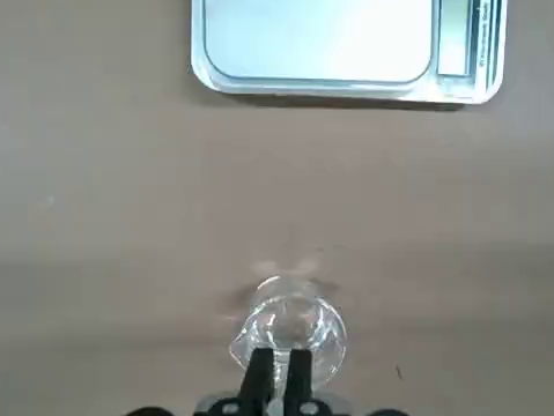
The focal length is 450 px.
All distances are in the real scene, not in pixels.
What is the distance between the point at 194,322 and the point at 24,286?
0.376 ft

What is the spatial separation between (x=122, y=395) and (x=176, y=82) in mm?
218

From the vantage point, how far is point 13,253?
0.306m

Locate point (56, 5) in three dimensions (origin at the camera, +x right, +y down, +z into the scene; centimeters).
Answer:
(-14.0, -12.9, 30.0)

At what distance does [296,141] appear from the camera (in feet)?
1.016

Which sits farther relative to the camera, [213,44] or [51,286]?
[51,286]

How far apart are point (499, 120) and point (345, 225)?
0.442ft

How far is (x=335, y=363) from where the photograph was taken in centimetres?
25.1

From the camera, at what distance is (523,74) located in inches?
12.34

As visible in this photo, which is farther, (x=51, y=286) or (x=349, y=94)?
(x=51, y=286)

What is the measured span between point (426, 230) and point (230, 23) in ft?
0.618

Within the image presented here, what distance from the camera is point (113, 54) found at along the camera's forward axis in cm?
30.3

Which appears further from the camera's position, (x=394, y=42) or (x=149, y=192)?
(x=149, y=192)

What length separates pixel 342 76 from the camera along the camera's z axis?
0.273m

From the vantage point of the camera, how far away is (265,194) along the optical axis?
1.018ft

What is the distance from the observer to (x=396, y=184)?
31.4 centimetres

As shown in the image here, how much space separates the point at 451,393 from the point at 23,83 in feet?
1.204

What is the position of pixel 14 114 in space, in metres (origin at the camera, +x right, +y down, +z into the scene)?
(-0.169, -0.060, 0.302)

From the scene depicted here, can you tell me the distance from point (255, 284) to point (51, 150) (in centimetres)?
16.0

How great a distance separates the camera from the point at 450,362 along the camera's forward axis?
0.321 metres

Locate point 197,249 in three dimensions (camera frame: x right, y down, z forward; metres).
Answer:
(-0.054, 0.028, 0.310)
